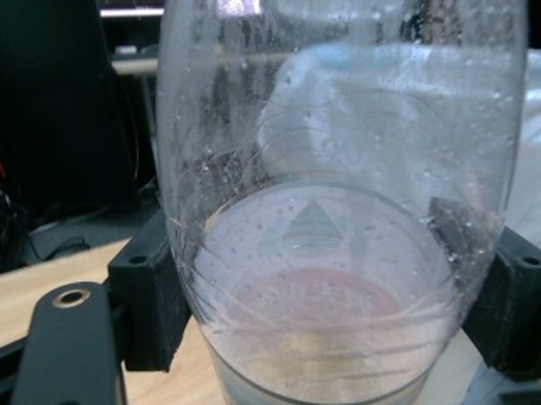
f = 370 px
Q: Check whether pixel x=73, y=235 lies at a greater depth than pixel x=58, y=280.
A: yep
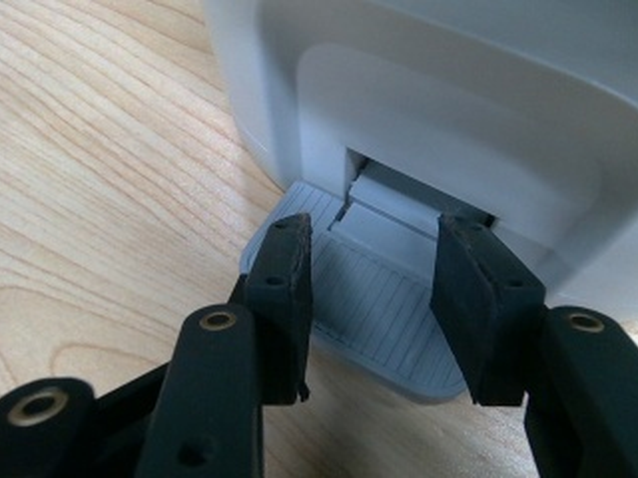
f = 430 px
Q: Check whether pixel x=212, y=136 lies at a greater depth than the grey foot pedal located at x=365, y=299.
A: yep
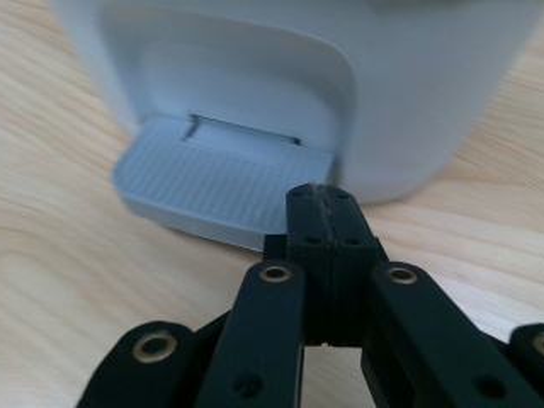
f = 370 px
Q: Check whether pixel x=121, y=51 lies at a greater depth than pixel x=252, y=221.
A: yep
